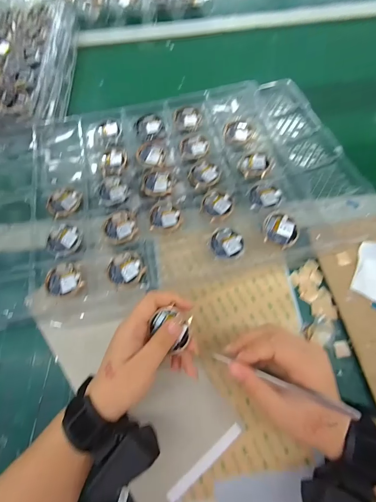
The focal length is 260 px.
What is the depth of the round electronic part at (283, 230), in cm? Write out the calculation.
Endpoints: (262, 230), (298, 230)
Real span ≈ 4.5 cm
Apparent span = 298 - 262 = 36 px
Distance = focal length · real span / apparent span = 260 · 4.5 / 36 = 32.5 cm
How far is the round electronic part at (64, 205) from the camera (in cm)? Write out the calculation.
Endpoints: (46, 203), (82, 203)
Real span ≈ 5.1 cm
Apparent span = 82 - 46 = 36 px
Distance = focal length · real span / apparent span = 260 · 5.1 / 36 = 36.8 cm
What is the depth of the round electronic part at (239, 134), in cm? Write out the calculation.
Endpoints: (223, 133), (255, 133)
Real span ≈ 5.0 cm
Apparent span = 255 - 223 = 32 px
Distance = focal length · real span / apparent span = 260 · 5.0 / 32 = 40.6 cm
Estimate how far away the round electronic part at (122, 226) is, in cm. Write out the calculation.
Endpoints: (103, 229), (138, 229)
Real span ≈ 4.8 cm
Apparent span = 138 - 103 = 35 px
Distance = focal length · real span / apparent span = 260 · 4.8 / 35 = 35.7 cm
